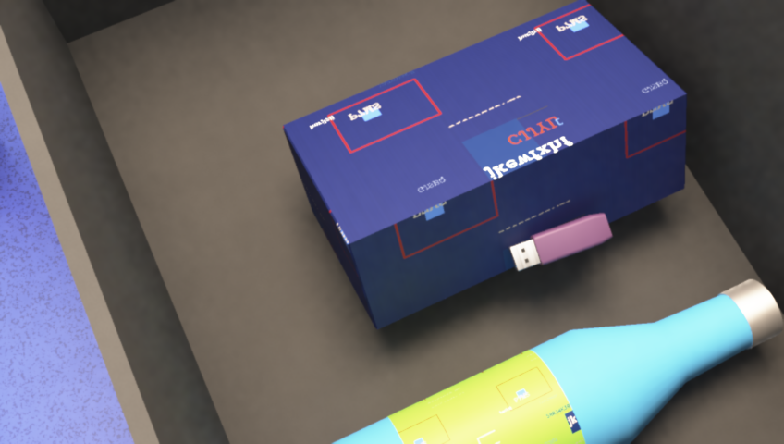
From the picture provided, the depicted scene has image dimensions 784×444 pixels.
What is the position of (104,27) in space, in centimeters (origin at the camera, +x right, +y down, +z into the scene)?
(-17.2, -11.6, 61.3)

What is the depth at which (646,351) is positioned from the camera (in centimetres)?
47.8

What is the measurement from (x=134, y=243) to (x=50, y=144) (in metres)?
0.14

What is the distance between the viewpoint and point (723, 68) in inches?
19.26

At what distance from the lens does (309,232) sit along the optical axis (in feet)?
1.84

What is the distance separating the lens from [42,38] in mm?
480

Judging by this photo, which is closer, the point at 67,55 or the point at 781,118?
the point at 781,118

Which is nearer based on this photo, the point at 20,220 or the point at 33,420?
the point at 33,420

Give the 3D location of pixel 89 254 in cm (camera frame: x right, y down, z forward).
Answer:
(-9.7, 1.0, 32.9)

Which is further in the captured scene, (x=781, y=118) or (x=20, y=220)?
(x=20, y=220)

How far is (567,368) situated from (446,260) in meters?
0.07

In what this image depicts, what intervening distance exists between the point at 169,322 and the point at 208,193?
10.6cm

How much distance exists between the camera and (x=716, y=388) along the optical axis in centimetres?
52.3

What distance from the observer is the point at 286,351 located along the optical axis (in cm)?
53.5

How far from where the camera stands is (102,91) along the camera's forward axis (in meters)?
0.60

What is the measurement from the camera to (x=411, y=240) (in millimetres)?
470

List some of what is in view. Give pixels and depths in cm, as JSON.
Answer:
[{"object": "bottle", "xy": [586, 379], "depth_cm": 46.5}]

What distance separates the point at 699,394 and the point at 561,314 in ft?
0.26
